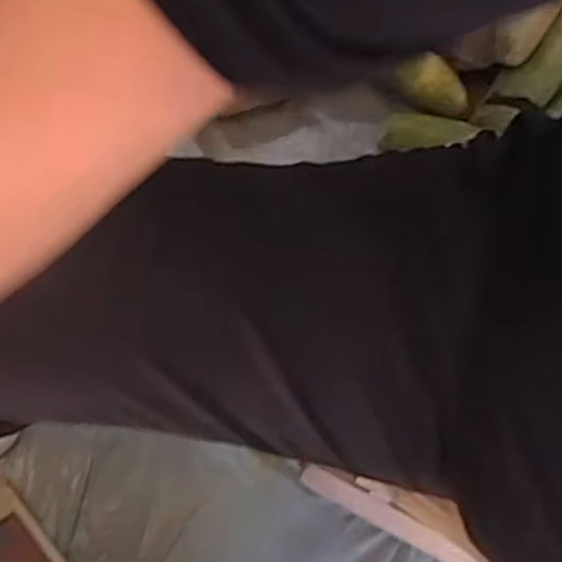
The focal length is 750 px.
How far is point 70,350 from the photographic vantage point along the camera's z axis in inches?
11.09

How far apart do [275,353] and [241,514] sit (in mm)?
404

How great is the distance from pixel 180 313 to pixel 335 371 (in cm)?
9.5

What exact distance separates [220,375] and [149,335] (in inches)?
1.63

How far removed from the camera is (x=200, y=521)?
2.226 ft

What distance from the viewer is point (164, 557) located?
2.185 feet

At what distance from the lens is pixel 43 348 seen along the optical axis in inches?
10.88

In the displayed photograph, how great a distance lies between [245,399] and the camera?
33.7cm

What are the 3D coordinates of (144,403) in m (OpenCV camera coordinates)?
(-0.059, 0.052, 0.321)

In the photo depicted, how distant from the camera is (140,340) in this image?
0.291m

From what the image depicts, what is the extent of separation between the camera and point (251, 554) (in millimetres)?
680

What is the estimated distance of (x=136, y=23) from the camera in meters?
0.192

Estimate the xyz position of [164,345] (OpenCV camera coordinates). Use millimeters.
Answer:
(-47, 25, 296)

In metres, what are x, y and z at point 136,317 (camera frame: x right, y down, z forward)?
(-0.057, 0.014, 0.287)

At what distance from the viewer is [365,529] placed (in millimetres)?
694
